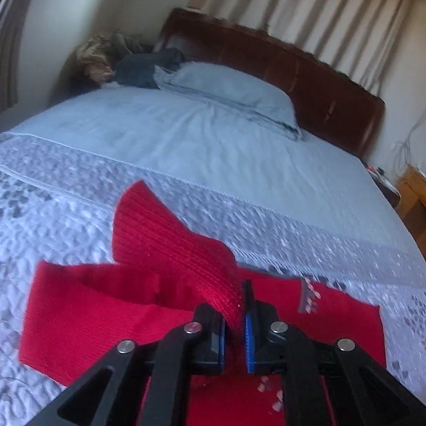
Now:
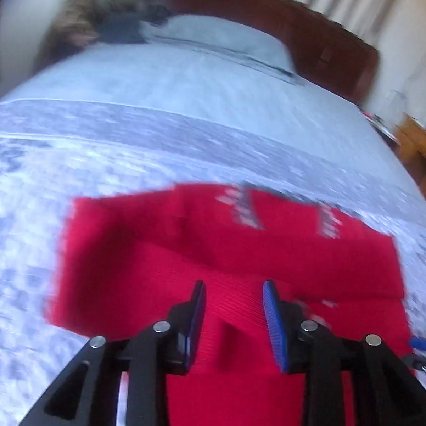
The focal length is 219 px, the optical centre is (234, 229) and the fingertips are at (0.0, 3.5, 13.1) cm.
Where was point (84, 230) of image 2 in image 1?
[67, 292]
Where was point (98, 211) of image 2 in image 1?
[82, 276]
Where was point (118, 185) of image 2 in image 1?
[106, 252]
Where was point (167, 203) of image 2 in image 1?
[147, 277]
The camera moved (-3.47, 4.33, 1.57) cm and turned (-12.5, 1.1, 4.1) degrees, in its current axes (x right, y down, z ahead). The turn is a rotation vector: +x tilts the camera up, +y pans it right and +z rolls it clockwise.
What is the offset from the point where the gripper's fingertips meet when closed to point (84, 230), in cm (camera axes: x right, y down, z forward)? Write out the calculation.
In image 1: (67, 292)
Lens distortion: too large to triangulate
Depth ≈ 16.7 cm
Right of the camera ≈ -13.8 cm
Down from the camera ≈ 0.1 cm
Offset = (right, down, depth) - fingertips = (-13.8, 0.1, 16.7) - (0.0, 3.5, 13.1) = (-13.8, -3.4, 3.6) cm
Would closing now pinch that exact spot? no
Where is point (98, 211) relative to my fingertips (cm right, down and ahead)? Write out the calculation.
In image 1: (82, 276)
Lens distortion: too large to triangulate
Depth ≈ 18.7 cm
Right of the camera ≈ -13.5 cm
Down from the camera ≈ -1.8 cm
Offset = (right, down, depth) - fingertips = (-13.5, -1.8, 18.7) - (0.0, 3.5, 13.1) = (-13.5, -5.3, 5.6) cm
Would closing now pinch that exact spot? no
